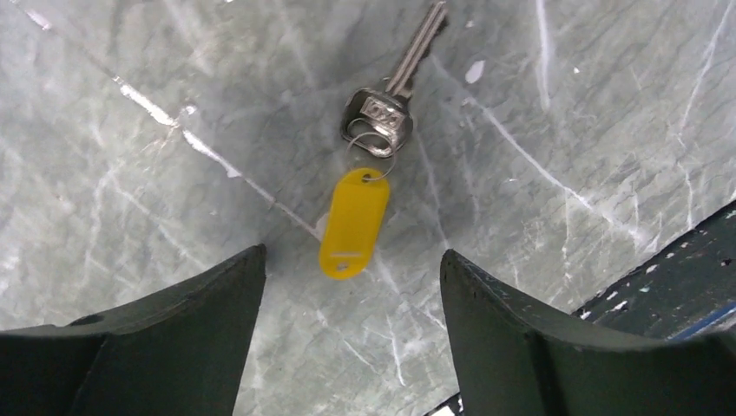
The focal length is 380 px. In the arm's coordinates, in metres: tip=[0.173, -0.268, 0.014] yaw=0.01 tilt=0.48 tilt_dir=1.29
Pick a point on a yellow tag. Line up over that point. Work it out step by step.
Yellow tag: at (361, 195)
Going straight down, the gripper lands at: (351, 250)
Offset right in the image ≈ 0.004 m
Offset up in the image ≈ 0.025 m
Image right, in the arm's axes = (cos(yaw), sin(yaw)) = (cos(0.01), sin(0.01)) = (1.000, 0.010)
Image up, in the arm's axes = (-sin(yaw), cos(yaw)) = (-0.010, 1.000)
Move = offset right · image right + offset up · image up = 0.004 · (1.000, 0.010) + 0.025 · (-0.010, 1.000) = (0.004, 0.025) m
New position = tip + move = (0.173, -0.268) + (0.004, 0.025) = (0.177, -0.243) m
Distance to move = √(0.004² + 0.025²) = 0.025 m
Lined up before the move (within 0.02 m)? 0.025 ≥ 0.02, so no
